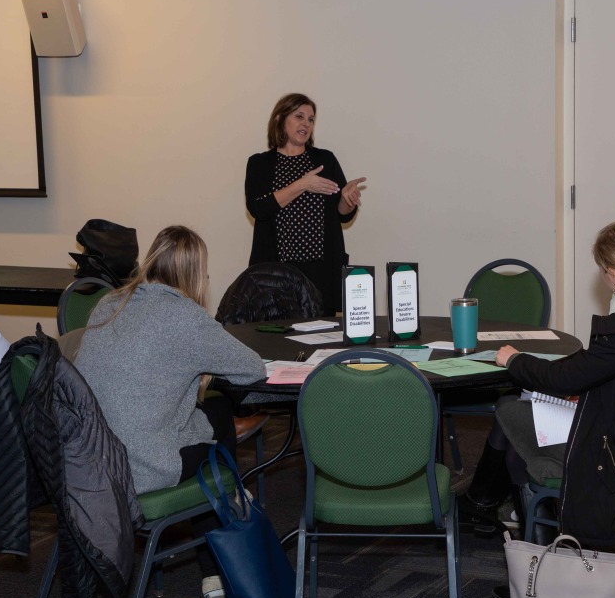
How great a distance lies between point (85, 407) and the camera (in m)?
2.35

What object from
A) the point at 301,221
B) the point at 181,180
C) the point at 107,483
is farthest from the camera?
the point at 181,180

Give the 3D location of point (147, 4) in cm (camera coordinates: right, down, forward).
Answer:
(-91, -168, 560)

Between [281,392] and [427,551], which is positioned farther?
[427,551]

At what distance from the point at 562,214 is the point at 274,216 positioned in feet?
5.08

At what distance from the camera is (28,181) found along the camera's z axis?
5984 mm

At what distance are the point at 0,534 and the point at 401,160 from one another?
3.29 meters

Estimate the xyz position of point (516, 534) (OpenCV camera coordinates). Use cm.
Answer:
(71, 80, 330)

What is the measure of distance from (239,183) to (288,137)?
2.82 feet

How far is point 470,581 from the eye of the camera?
3001 millimetres

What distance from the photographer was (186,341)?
2572mm

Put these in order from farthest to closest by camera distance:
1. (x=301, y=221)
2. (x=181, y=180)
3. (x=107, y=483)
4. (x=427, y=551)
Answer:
(x=181, y=180) → (x=301, y=221) → (x=427, y=551) → (x=107, y=483)

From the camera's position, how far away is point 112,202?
5.85 metres

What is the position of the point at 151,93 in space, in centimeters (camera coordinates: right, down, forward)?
(-90, -119, 566)

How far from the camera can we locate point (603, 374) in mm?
2425

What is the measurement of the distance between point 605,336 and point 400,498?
658mm

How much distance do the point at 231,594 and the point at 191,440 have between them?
0.43 metres

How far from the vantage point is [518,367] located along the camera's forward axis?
2646 mm

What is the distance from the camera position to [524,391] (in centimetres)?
300

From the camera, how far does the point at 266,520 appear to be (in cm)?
257

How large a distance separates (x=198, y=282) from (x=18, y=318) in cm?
375

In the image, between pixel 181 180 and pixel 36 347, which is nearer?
pixel 36 347

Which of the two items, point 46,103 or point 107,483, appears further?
point 46,103
